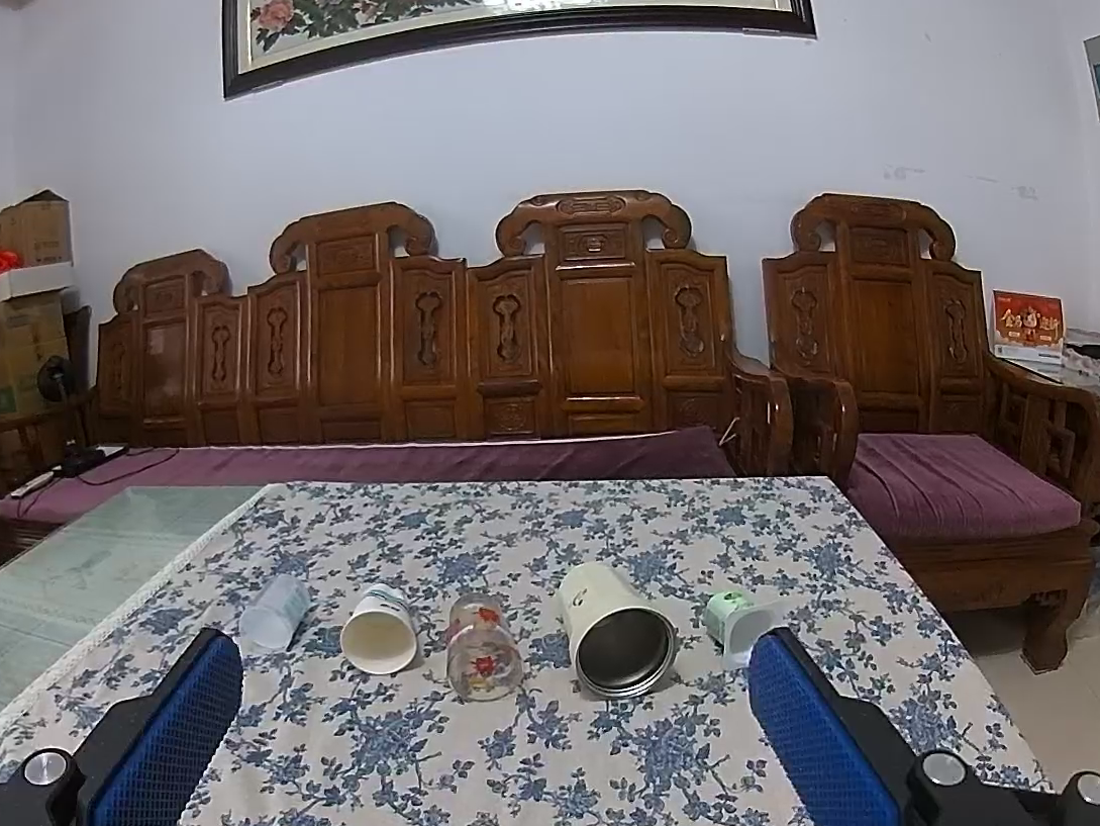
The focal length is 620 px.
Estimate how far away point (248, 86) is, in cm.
162.9
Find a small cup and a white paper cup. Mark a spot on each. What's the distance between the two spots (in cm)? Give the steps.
Small cup: at (267, 628), depth: about 65.0 cm
White paper cup: at (379, 637), depth: about 57.2 cm
Difference in the image plane: about 14.7 cm
Depth difference = 65.0 - 57.2 = 7.8 cm
Straight-line distance = sqrt(difference in the image plane^2 + depth difference^2) = sqrt(14.7^2 + 7.8^2) = 16.6 cm
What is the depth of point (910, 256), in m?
1.390
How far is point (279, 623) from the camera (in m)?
0.656
